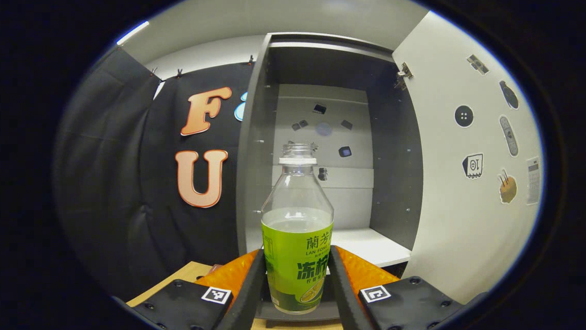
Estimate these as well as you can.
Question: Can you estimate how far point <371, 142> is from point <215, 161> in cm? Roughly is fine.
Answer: Close to 68 cm.

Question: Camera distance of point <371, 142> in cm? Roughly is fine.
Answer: Point <371, 142> sits about 57 cm away.

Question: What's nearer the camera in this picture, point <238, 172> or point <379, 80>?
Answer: That's point <238, 172>.

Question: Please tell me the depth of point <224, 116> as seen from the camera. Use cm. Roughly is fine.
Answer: 75 cm from the camera.

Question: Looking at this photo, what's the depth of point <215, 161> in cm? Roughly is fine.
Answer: Depth: 70 cm.

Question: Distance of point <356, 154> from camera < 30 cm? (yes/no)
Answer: no

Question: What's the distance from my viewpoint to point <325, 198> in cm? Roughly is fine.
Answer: It's roughly 13 cm from the lens.

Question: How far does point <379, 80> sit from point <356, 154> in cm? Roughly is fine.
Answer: Close to 34 cm.

